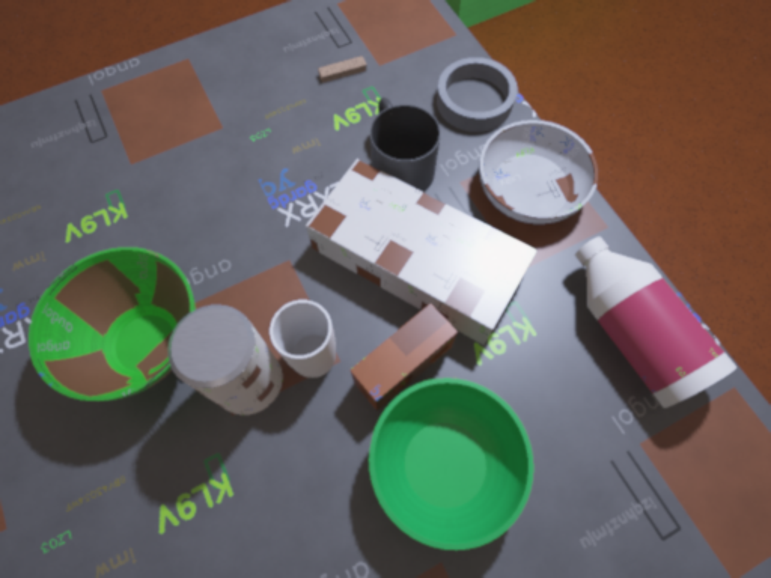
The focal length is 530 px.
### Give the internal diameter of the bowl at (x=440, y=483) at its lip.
12.6cm

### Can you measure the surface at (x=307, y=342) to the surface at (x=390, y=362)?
10.0cm

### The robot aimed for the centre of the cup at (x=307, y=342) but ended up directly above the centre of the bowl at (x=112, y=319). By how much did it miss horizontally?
16.8cm

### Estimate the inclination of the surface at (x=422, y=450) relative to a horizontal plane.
0 deg

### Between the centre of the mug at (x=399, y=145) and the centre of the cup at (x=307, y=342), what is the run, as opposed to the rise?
23.5cm

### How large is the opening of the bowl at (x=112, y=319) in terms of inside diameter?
13.6cm

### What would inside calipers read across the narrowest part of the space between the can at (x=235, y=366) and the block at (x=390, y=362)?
6.8cm

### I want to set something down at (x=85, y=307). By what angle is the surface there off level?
58 deg

